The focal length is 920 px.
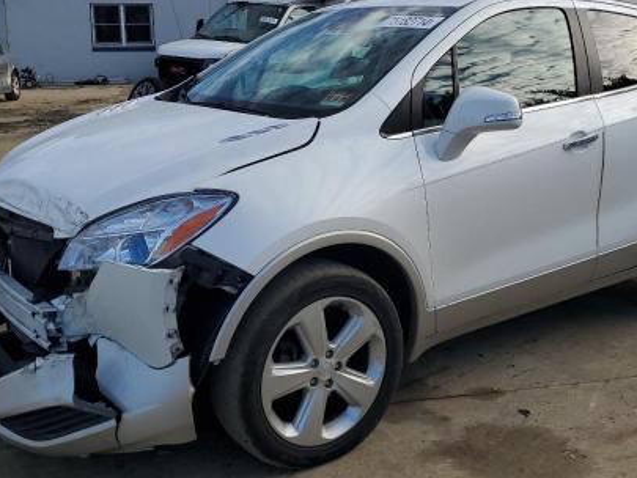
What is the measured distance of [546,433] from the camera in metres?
3.75

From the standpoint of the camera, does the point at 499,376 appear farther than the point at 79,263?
Yes

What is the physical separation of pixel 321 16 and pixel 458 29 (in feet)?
3.23

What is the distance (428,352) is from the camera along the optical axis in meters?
4.62

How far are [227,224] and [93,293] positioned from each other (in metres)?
0.50

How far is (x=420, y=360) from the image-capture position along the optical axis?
453 centimetres

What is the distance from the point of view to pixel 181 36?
25.5 metres

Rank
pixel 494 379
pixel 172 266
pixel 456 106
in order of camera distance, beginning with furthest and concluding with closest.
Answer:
pixel 494 379 > pixel 456 106 > pixel 172 266

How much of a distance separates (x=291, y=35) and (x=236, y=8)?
32.9ft

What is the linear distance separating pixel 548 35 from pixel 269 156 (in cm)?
167

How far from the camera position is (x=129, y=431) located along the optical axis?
3.05 m

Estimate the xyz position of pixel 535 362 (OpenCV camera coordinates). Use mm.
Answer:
(1061, 603, 4471)

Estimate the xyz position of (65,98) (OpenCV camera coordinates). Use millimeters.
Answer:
(-5700, -3173, 20758)

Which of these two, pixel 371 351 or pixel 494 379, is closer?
pixel 371 351

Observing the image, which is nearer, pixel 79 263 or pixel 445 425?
pixel 79 263

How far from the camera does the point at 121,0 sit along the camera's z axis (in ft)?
83.3

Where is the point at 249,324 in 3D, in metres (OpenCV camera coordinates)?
(-0.23, 0.29, 3.12)

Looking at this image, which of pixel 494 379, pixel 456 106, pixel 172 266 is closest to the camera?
pixel 172 266

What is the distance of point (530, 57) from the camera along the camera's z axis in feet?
13.5

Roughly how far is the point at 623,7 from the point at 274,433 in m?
2.86

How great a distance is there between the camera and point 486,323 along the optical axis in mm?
3991

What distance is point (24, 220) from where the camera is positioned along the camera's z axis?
3.44 m

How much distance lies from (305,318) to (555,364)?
1733 millimetres
